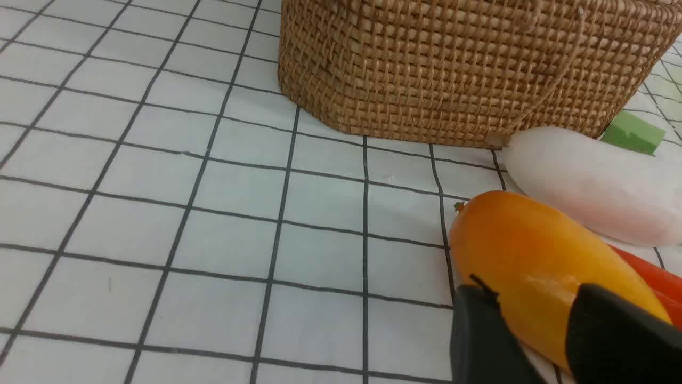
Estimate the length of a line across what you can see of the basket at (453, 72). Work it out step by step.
Actual size ≈ 24.8 cm
Edges: (278, 73), (647, 73)
Size in the image = 647 − 278 = 369 px
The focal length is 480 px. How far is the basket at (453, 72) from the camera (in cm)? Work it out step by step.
Distance = focal length × actual size ÷ size in the image = 480 × 24.8 ÷ 369 = 32.3 cm
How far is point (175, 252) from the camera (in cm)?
23.4
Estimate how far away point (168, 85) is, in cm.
32.3
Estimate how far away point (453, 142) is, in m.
0.343
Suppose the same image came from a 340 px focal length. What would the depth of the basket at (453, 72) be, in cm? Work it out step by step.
Distance = focal length × actual size ÷ size in the image = 340 × 24.8 ÷ 369 = 22.9 cm
